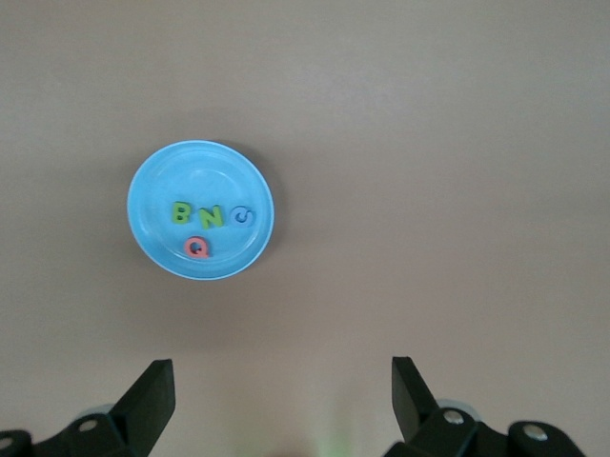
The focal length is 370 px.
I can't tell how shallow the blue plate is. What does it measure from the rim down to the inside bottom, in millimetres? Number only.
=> 21
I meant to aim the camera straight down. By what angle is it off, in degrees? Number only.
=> 16
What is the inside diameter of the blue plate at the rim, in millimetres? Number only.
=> 188
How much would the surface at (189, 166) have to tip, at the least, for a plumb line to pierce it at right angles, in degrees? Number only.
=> 5
